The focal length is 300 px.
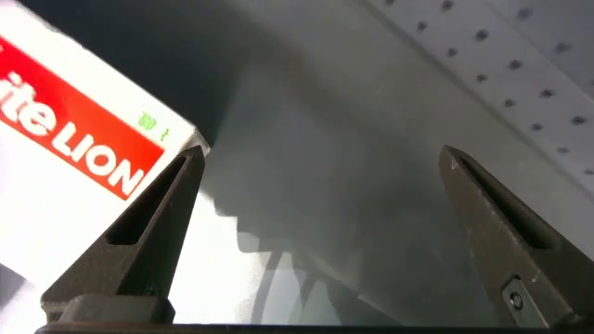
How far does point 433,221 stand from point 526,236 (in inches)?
5.60

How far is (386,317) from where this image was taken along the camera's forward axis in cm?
20.8

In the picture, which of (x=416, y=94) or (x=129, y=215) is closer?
(x=129, y=215)

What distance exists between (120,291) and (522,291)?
0.312 feet

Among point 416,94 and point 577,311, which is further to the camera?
point 416,94

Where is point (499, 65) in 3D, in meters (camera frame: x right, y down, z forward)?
(0.125, -0.064, 0.191)

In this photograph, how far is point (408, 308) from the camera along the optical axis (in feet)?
0.691

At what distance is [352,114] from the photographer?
0.216 meters

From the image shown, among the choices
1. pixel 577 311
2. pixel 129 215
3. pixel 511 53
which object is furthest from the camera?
pixel 511 53

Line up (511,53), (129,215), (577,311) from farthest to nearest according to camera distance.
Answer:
(511,53)
(129,215)
(577,311)

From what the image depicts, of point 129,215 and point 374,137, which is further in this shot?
point 374,137

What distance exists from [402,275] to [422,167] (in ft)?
0.255

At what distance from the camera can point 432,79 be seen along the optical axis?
221 millimetres

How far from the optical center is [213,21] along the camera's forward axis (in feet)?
0.646

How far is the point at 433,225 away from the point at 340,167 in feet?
0.265

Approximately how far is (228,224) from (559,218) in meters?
0.247

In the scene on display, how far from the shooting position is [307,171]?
205 mm

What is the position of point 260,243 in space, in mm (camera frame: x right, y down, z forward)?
(-24, 48, 190)

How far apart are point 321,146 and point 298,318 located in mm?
112

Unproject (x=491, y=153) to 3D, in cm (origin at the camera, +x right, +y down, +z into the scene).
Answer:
(14.4, -1.0, 22.9)

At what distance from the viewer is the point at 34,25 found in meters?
0.127

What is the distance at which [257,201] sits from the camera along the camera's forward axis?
19.3 centimetres

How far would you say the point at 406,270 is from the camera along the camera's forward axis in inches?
8.38
